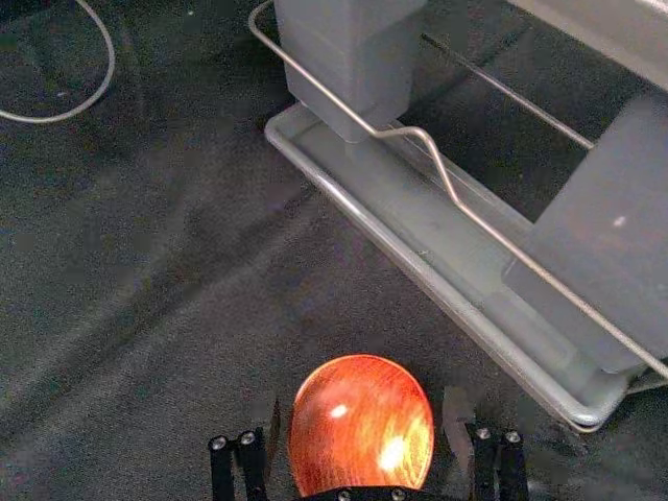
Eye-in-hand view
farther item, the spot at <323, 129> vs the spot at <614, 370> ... The spot at <323, 129>
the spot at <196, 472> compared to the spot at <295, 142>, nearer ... The spot at <196, 472>
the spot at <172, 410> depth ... 0.195m
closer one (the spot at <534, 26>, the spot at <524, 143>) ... The spot at <524, 143>
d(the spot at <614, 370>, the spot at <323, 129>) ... 0.195m
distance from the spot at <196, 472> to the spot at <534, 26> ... 0.379m
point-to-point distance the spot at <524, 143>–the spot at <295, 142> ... 0.152m
